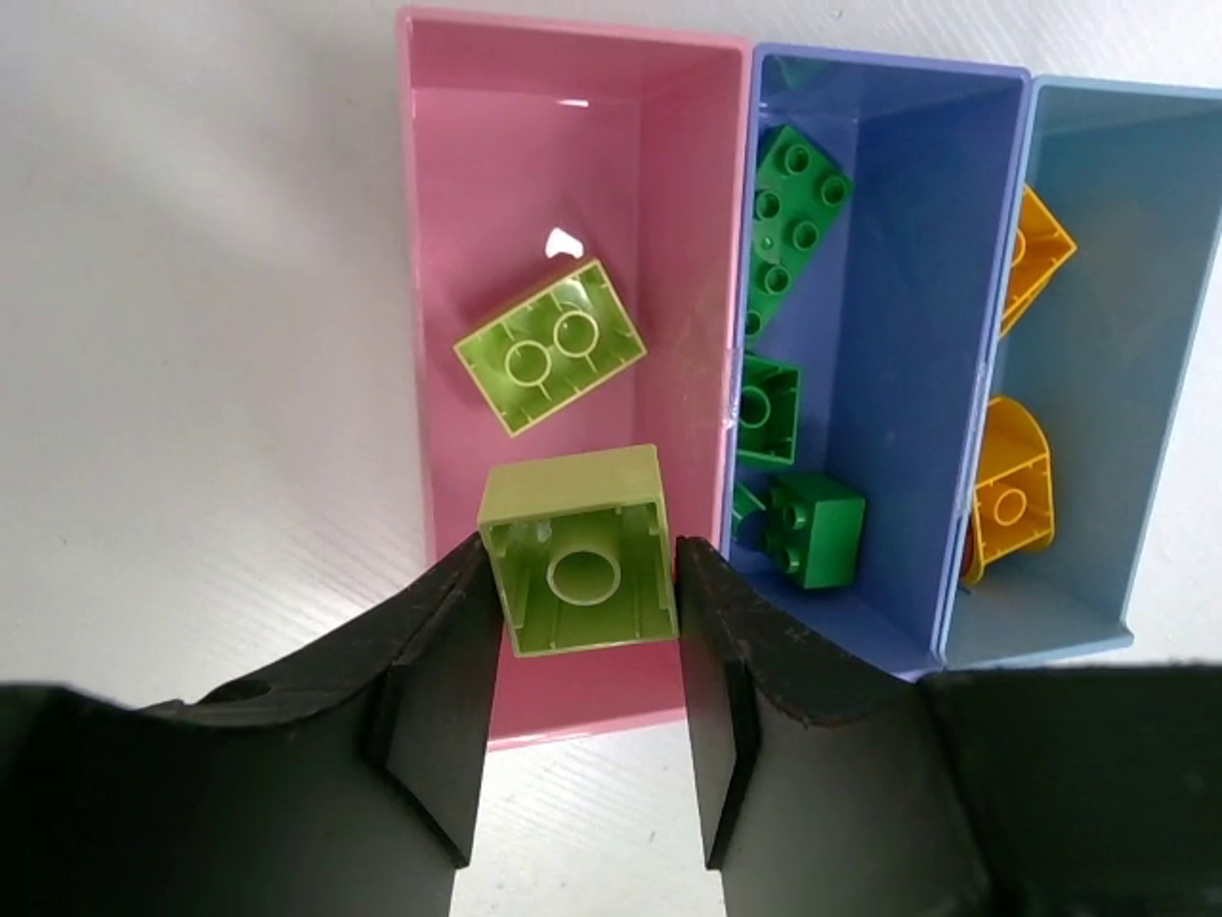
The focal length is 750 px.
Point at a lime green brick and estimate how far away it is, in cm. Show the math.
Pixel: (575, 535)
Edge pixels: (564, 458), (590, 647)
Span in pixels = sqrt((590 - 564)**2 + (647 - 458)**2) = 191 px
True span ~ 3.6 cm
Depth = focal length * true span / span in pixels = 750 * 3.6 / 191 = 14.1 cm
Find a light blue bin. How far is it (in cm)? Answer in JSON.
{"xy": [1121, 157], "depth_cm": 23.2}
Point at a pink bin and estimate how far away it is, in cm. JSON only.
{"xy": [596, 134], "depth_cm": 22.0}
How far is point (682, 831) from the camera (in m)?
0.313
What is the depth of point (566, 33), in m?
0.149
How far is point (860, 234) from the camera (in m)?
0.245
